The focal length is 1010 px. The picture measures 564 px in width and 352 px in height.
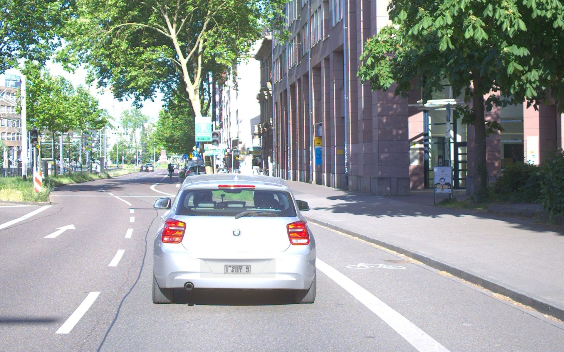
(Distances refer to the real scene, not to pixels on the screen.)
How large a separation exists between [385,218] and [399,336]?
17.4 metres

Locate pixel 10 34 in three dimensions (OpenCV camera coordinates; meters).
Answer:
(-11.61, -5.90, 43.26)

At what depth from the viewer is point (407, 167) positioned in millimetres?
40962

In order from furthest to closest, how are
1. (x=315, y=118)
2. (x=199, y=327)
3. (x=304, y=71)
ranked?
(x=304, y=71)
(x=315, y=118)
(x=199, y=327)

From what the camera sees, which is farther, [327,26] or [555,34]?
[327,26]

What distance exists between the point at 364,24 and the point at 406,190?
1080 cm

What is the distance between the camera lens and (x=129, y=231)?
888 inches

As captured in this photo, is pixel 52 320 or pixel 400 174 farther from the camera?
pixel 400 174

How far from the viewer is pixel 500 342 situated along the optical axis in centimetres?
887

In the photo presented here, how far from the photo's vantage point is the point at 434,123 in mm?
47980

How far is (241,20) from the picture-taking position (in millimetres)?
67076

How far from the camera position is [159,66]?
7368cm

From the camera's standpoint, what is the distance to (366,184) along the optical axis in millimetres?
48442

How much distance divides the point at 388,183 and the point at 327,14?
2326 centimetres

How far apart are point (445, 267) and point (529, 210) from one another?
10325 millimetres

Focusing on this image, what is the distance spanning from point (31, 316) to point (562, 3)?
39.6 ft

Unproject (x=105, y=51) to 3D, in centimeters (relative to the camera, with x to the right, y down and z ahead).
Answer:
(-1059, -729, 6105)

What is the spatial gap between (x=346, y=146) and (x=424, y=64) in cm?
2597

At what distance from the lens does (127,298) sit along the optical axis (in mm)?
11588

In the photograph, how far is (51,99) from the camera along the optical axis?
7008 cm

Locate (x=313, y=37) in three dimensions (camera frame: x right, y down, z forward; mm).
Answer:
(2314, -9240, 69118)

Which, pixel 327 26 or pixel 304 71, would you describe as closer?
pixel 327 26

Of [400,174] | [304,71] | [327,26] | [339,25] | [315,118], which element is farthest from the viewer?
[304,71]
